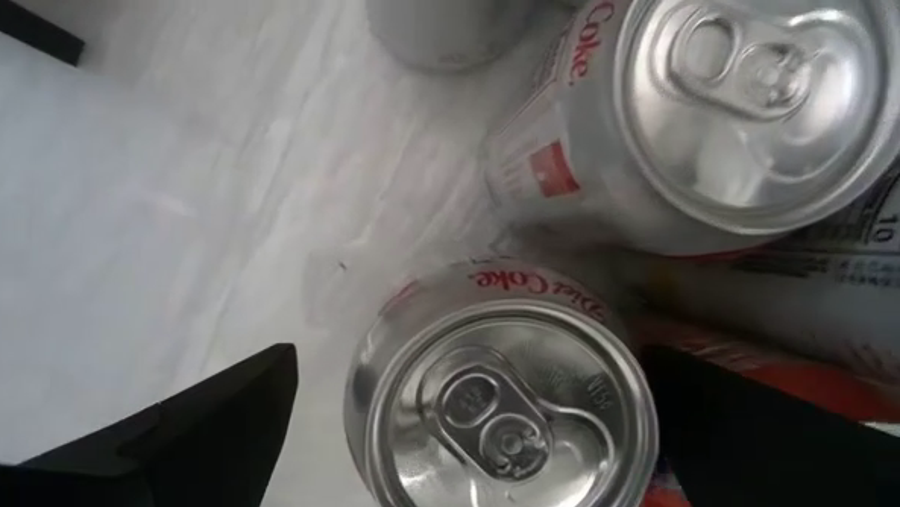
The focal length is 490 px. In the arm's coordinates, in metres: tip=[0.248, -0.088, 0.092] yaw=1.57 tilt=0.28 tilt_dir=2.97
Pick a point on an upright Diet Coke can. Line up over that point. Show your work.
Upright Diet Coke can: pixel (504, 422)
Where the gripper would land: (464, 364)
Gap right in the picture ≈ 0.003 m
Gap up in the picture ≈ -0.004 m
Picture right, in the arm's axes = (cos(yaw), sin(yaw)) = (cos(1.57), sin(1.57)) = (0.001, 1.000)
Picture up, in the arm's axes = (-sin(yaw), cos(yaw)) = (-1.000, 0.001)
Move = gap right × picture right + gap up × picture up = 0.003 × (0.001, 1.000) + (-0.004) × (-1.000, 0.001) = (0.004, 0.003) m
New position = tip + move = (0.248, -0.088) + (0.004, 0.003) = (0.252, -0.085) m
Length of the move = √(0.004² + 0.003²) = 0.005 m
Already lined up (within 0.02 m)? 0.005 < 0.02, so yes
